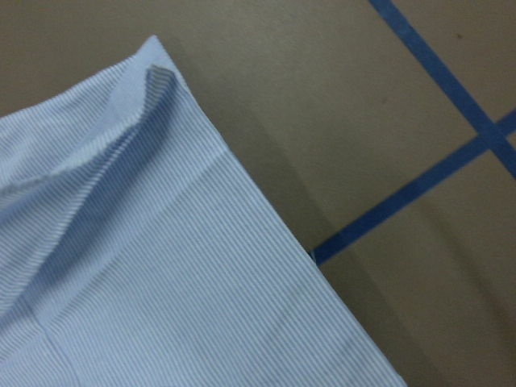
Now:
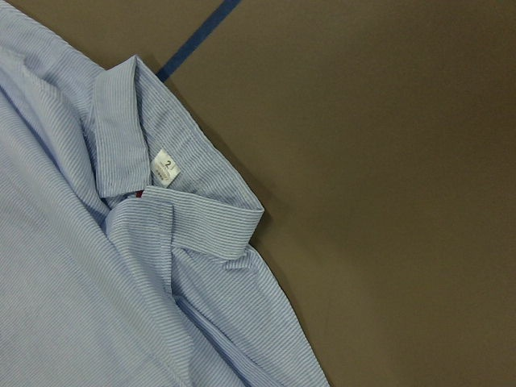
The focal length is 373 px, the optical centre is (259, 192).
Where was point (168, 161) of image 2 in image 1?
out of view
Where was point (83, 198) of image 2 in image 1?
out of view
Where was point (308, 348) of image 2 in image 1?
out of view
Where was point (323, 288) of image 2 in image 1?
out of view
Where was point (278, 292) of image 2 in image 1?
out of view
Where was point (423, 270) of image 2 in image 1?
out of view
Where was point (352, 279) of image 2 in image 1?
out of view
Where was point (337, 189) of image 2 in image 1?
out of view
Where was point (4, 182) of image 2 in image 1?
out of view
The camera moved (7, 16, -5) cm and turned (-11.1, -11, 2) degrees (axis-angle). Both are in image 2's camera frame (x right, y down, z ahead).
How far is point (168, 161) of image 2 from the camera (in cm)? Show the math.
Match in image 1: out of view, so can't triangulate
Depth ~ 30.4 cm
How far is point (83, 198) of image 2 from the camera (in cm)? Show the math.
Match in image 1: out of view, so can't triangulate
Depth ~ 33.6 cm
